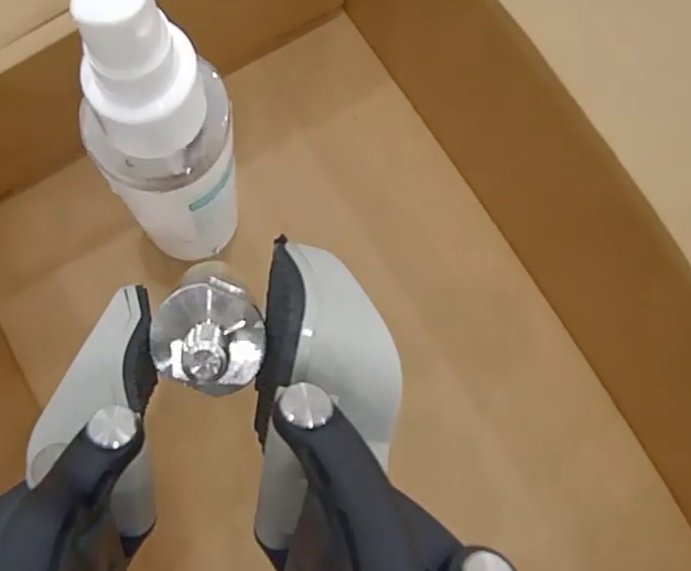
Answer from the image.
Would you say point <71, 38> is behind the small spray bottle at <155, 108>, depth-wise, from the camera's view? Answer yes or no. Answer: yes
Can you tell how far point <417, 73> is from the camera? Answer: 22.4 cm
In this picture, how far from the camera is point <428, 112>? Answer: 23.1 cm
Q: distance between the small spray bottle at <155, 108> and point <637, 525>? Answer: 23.1 cm
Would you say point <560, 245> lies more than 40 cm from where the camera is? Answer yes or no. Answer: no
